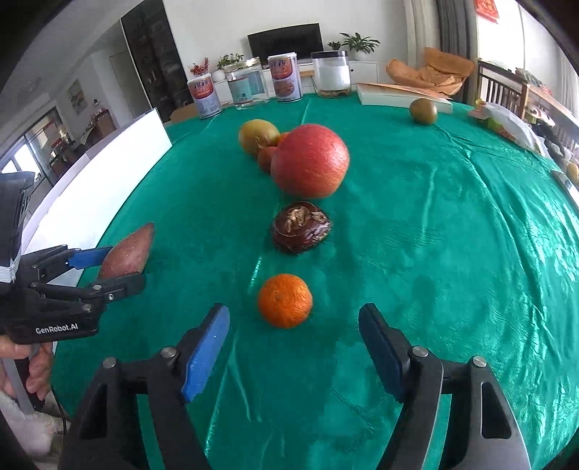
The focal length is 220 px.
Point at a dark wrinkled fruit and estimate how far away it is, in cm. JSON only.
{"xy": [300, 228], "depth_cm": 15.6}
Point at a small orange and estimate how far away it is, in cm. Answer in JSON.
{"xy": [285, 300], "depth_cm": 12.1}
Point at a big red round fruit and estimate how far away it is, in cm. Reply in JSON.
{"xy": [309, 161], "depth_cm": 15.8}
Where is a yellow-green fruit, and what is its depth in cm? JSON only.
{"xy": [257, 137], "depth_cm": 23.8}
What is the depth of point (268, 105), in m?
0.444
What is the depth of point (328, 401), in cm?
10.1
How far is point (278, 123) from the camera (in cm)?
34.4
